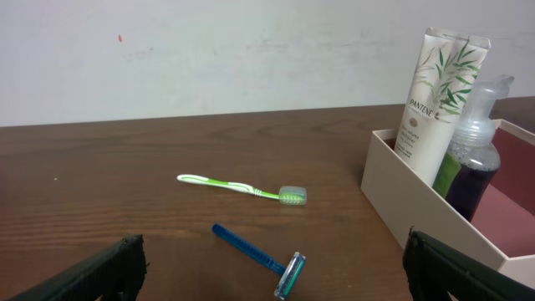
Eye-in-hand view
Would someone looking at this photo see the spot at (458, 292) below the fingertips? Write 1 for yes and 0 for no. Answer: 1.
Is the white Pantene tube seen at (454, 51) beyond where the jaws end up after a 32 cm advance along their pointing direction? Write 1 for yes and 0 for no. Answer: 0
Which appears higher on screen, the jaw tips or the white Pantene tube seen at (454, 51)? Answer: The white Pantene tube seen at (454, 51).
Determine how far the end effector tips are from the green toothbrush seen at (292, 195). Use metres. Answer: Approx. 0.263 m.
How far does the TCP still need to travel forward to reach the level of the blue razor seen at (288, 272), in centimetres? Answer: Approx. 11.0 cm.
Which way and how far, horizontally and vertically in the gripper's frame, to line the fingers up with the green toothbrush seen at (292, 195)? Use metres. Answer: 0.031 m right, 0.136 m down.
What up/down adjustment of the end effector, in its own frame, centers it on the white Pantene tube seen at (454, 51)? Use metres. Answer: 0.047 m up.
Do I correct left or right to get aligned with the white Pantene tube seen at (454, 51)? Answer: Right.
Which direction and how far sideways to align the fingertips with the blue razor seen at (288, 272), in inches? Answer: 0.7 in right.
